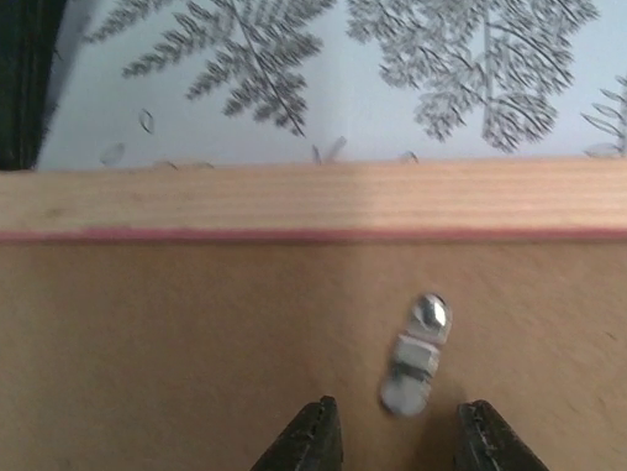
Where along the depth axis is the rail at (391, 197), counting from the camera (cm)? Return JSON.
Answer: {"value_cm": 12}
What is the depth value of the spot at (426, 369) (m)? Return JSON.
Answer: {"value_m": 0.10}
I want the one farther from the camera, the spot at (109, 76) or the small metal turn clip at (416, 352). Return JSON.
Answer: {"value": "spot at (109, 76)"}
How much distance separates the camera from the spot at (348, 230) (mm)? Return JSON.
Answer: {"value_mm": 120}
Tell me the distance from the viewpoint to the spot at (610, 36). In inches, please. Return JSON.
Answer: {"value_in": 5}
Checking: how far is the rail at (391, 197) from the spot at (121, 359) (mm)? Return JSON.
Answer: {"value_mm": 68}
